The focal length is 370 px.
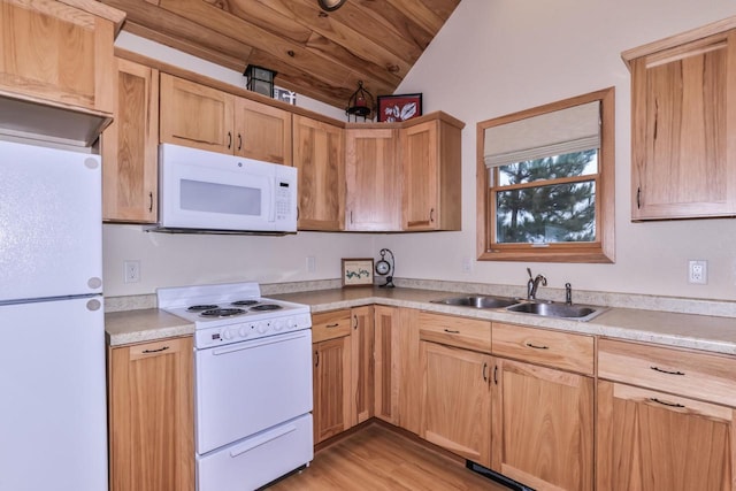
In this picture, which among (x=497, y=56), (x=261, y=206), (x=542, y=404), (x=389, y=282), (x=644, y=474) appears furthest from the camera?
(x=389, y=282)

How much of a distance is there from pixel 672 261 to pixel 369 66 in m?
2.41

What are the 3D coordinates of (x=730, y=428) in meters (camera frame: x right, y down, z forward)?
(1.29, 0.65, 1.33)

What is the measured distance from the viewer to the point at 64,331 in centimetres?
132

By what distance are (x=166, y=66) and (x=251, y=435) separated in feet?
6.34

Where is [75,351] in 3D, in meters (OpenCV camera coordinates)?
(-1.05, 0.38, 1.34)

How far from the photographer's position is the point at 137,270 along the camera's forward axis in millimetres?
2104

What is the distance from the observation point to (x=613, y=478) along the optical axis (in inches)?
62.0

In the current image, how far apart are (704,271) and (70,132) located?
3.12 meters

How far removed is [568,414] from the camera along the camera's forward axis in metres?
1.71

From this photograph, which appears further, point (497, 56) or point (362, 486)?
point (497, 56)

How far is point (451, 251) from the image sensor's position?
287 centimetres

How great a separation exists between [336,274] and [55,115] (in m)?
2.05

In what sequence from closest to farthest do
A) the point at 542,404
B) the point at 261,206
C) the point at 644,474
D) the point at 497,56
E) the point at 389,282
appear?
the point at 644,474 → the point at 542,404 → the point at 261,206 → the point at 497,56 → the point at 389,282

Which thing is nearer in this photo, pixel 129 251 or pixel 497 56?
pixel 129 251

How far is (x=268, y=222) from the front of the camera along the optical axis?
226 cm

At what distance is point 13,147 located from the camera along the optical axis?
1.24 m

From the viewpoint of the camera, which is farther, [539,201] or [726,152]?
[539,201]

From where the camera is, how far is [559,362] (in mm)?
1732

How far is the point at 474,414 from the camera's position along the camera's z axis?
2059mm

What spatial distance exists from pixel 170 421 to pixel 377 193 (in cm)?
191

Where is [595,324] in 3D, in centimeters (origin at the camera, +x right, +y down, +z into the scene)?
(100, 35, 164)

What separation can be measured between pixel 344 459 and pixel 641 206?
2.12 meters
